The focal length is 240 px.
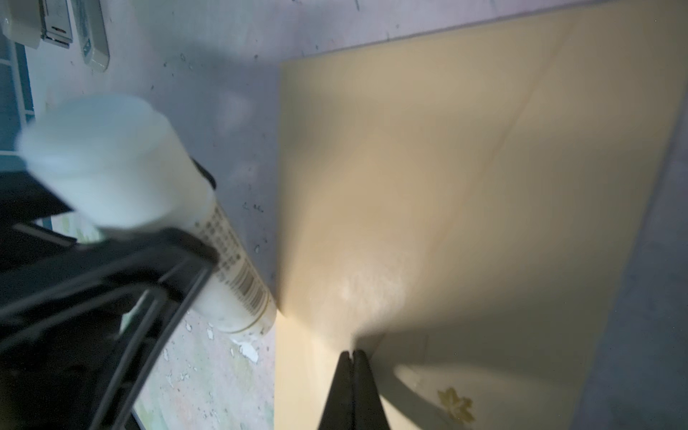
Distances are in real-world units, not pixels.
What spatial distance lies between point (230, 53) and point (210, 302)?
10.6 centimetres

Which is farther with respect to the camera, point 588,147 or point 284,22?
point 284,22

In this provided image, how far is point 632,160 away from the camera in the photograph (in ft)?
0.17

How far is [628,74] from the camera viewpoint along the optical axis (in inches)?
2.00

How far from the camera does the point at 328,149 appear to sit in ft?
0.30

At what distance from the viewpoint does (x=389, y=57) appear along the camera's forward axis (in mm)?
75

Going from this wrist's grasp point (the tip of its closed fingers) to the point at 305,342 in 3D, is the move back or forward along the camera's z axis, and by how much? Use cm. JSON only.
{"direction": "forward", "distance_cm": 2.0}

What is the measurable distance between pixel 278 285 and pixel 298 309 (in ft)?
0.05

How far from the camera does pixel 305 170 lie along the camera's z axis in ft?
0.32

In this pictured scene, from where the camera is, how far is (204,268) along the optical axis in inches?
2.39

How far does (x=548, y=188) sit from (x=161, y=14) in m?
0.20

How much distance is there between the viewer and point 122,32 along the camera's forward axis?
0.17 m

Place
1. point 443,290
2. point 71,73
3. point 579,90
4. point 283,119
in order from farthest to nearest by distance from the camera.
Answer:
point 71,73
point 283,119
point 443,290
point 579,90

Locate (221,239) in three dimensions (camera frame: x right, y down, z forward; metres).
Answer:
(-0.036, 0.004, 0.069)

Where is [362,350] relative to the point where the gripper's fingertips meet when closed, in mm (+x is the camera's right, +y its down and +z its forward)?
(6, -5, 1)

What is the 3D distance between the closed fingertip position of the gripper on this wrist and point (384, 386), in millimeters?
16

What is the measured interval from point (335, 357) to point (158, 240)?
0.08 m

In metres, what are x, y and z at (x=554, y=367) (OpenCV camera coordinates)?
(0.054, 0.035, 0.064)

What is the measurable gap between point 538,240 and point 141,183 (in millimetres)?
91

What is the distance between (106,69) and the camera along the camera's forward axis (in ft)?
0.63

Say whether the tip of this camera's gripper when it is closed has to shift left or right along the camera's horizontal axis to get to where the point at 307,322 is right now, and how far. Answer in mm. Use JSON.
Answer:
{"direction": "left", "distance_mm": 19}

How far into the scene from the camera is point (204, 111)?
131 millimetres

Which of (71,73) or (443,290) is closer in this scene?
(443,290)

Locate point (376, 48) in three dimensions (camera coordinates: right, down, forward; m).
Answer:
(0.008, -0.053, 0.077)

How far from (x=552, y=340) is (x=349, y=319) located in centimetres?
6.4

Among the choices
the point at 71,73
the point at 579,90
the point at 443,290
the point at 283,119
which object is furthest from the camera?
the point at 71,73

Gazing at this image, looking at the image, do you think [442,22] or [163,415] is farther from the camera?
[163,415]
